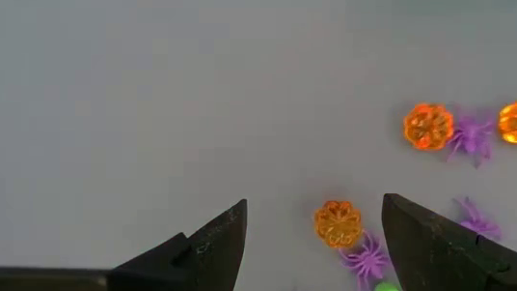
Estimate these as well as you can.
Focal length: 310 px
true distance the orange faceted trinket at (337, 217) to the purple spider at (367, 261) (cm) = 2.9
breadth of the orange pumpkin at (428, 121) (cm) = 2.4
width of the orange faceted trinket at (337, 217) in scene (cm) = 2.2
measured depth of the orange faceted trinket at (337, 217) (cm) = 14.9
